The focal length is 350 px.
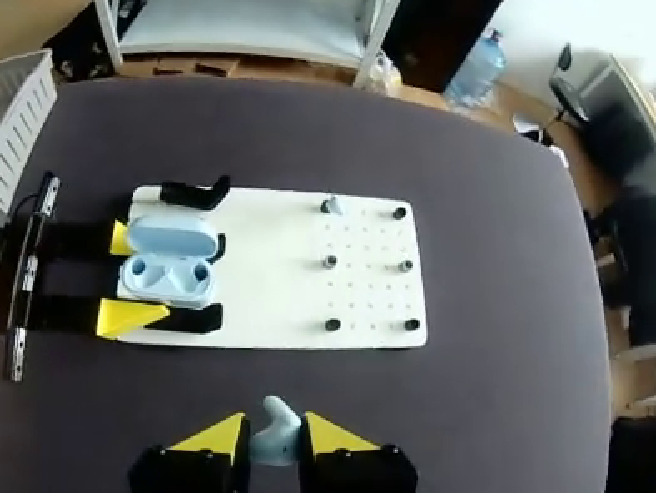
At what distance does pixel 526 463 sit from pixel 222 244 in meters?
0.421

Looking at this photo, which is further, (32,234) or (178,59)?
(178,59)

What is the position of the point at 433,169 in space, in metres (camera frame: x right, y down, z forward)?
(0.137, -0.101, 0.434)

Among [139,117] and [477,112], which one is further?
[477,112]

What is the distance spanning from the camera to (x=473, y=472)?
0.975 feet

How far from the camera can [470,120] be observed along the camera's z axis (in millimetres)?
503

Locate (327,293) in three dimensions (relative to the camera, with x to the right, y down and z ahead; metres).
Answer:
(-0.001, 0.044, 0.327)

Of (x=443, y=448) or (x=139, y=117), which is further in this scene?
(x=139, y=117)

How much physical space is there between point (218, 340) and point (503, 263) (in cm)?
34.4

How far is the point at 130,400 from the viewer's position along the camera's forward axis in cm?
25.1

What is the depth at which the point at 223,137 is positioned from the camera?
1.241ft

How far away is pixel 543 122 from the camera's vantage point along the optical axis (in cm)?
192.2

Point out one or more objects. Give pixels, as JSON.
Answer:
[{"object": "small pale earbud", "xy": [275, 430]}]

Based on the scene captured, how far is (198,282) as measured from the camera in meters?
0.167

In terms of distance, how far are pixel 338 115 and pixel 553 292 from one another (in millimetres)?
372

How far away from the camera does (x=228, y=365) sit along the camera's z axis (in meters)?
0.286

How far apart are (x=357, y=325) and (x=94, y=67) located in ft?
5.541

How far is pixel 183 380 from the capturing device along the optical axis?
0.888ft
